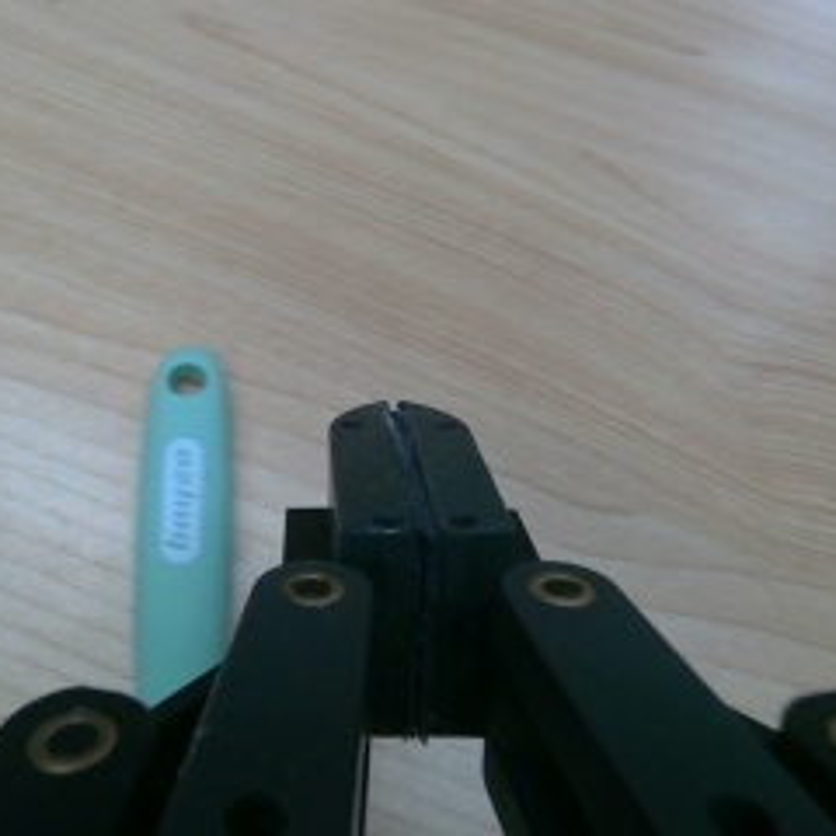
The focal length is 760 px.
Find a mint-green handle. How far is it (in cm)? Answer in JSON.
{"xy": [186, 513], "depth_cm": 14.0}
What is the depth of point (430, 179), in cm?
19.0
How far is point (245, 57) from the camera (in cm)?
20.2
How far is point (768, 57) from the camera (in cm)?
22.4
